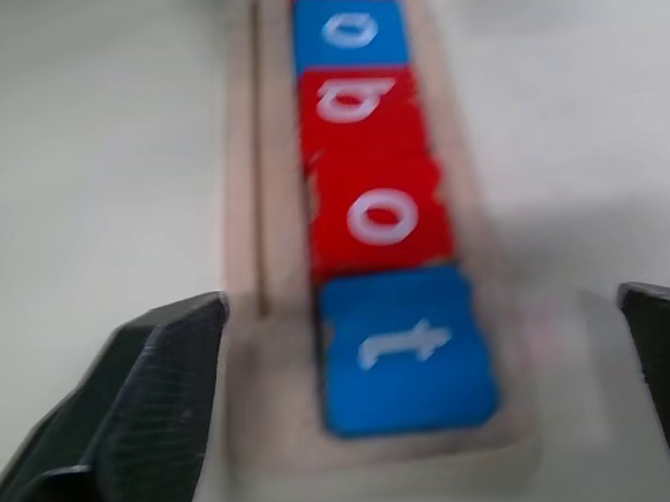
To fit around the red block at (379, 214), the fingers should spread 2.8 centimetres.
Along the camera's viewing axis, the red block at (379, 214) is 11.2 centimetres out.
